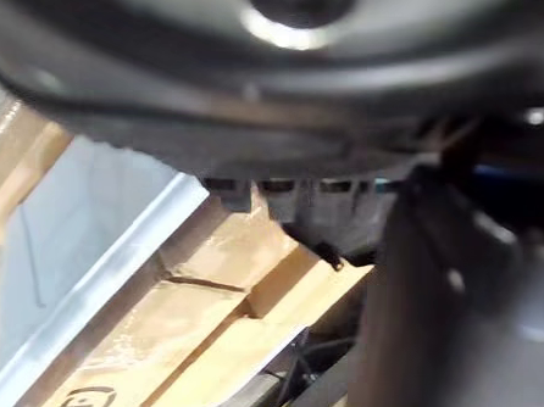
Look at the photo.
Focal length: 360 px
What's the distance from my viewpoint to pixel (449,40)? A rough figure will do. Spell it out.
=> two inches
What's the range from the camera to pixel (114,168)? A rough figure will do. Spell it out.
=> seventeen inches
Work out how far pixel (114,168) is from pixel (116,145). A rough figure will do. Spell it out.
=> fifteen inches
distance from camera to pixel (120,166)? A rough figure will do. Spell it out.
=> sixteen inches
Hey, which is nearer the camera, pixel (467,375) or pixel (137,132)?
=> pixel (467,375)
